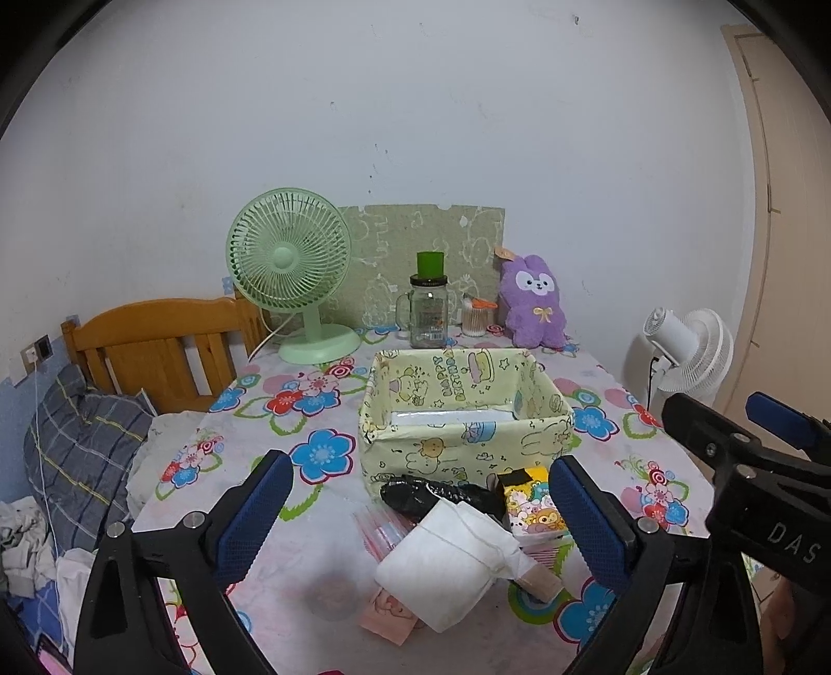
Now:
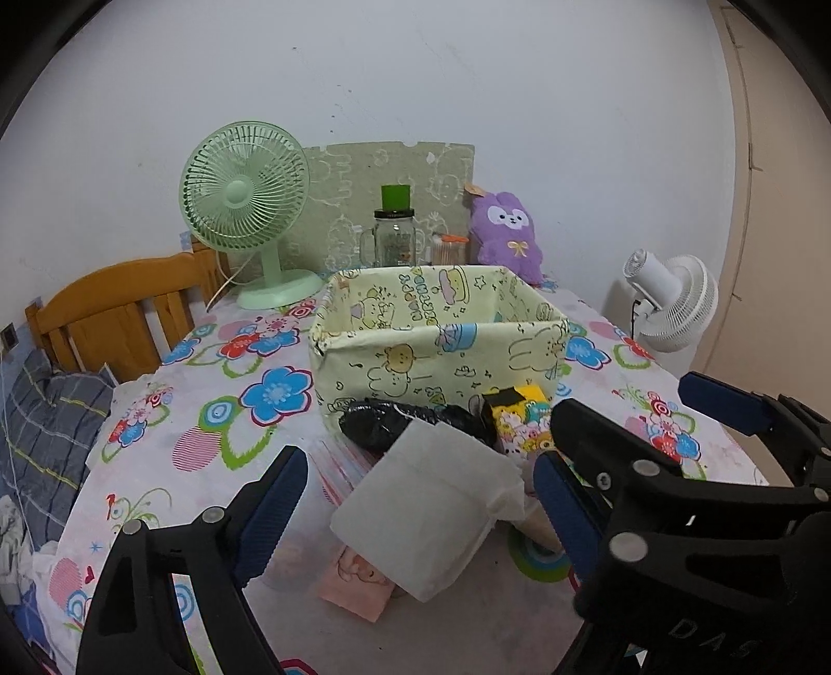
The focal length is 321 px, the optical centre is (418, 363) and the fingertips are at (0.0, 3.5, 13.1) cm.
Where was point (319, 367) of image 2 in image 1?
[366, 450]
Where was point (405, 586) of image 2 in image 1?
[425, 620]
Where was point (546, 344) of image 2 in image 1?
[553, 435]
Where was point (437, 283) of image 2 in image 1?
[466, 364]
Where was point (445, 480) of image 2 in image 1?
[461, 548]
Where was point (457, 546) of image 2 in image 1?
[466, 594]
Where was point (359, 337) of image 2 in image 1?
[400, 431]
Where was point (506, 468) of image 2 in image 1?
[507, 541]
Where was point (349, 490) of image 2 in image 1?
[387, 548]
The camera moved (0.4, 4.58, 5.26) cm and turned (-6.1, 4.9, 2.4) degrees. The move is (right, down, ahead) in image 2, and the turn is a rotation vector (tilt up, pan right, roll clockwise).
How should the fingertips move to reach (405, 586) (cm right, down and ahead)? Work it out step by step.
In image 1: (425, 620)
Lens distortion: too large to triangulate
Estimated depth ≈ 13.2 cm
Right of the camera ≈ -0.7 cm
Down from the camera ≈ 11.2 cm
Offset = (right, down, depth) - fingertips = (-0.7, 11.2, 13.2) - (0.0, 3.5, 13.1) = (-0.7, 7.7, 0.1) cm
Between the fingers? no
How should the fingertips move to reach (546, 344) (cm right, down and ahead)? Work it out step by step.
In image 1: (553, 435)
Lens distortion: too large to triangulate
Estimated depth ≈ 23.0 cm
Right of the camera ≈ 9.7 cm
Down from the camera ≈ -1.4 cm
Offset = (right, down, depth) - fingertips = (9.7, -1.4, 23.0) - (0.0, 3.5, 13.1) = (9.7, -4.9, 9.9) cm
Between the fingers? no
